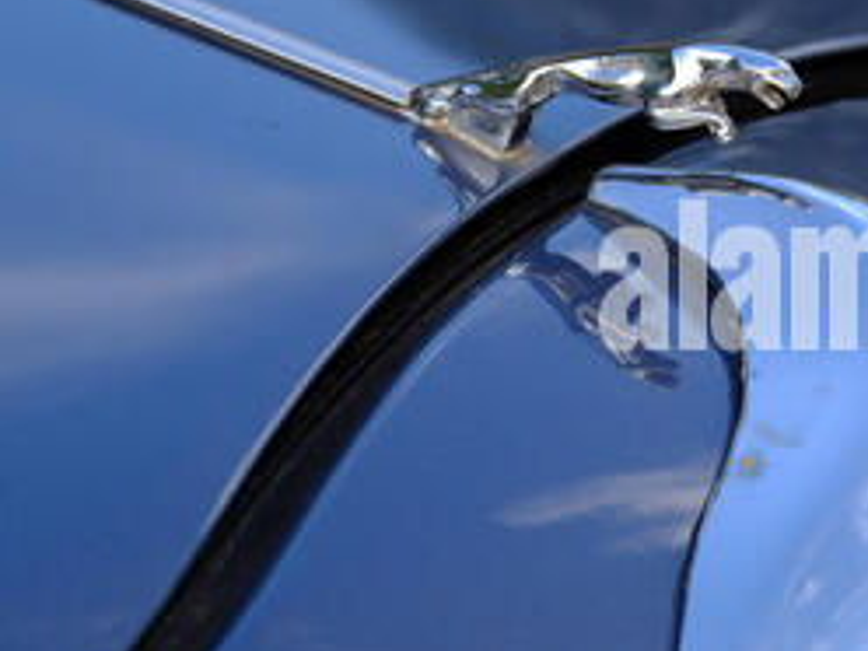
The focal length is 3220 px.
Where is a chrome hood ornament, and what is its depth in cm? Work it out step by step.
Pixel: (614, 82)
Edges: (414, 106), (796, 75)
Span in the image = √((796 − 414)² + (106 − 75)²) = 383 px
True span ≈ 11.0 cm
Distance from the camera = focal length × true span / span in the image = 3220 × 11.0 / 383 = 92.5 cm
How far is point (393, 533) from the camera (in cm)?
81.4
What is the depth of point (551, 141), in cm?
94.5
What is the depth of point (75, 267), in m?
0.858
